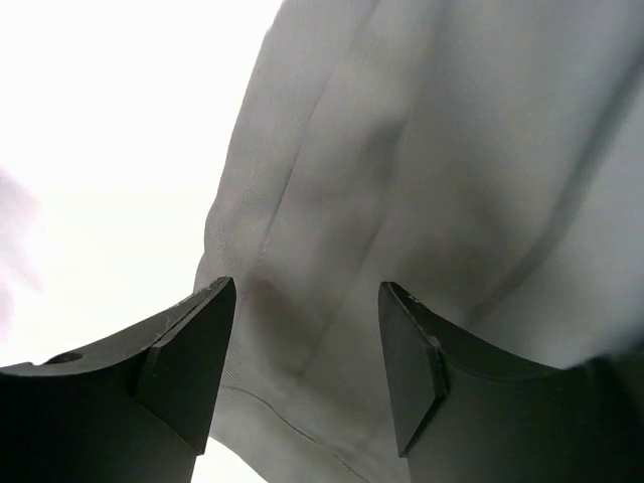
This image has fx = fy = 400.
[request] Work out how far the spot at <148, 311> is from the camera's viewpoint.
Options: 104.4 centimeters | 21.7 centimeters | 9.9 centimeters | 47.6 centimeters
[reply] 21.7 centimeters
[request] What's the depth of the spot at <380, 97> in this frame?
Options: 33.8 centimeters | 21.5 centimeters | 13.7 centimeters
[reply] 13.7 centimeters
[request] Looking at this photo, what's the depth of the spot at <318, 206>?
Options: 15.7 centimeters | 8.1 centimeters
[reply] 15.7 centimeters
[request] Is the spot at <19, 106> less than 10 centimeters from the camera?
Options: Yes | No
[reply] No
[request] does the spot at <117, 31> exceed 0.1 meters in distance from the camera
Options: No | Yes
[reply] Yes
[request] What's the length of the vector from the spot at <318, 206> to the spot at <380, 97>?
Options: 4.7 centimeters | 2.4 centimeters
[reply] 4.7 centimeters
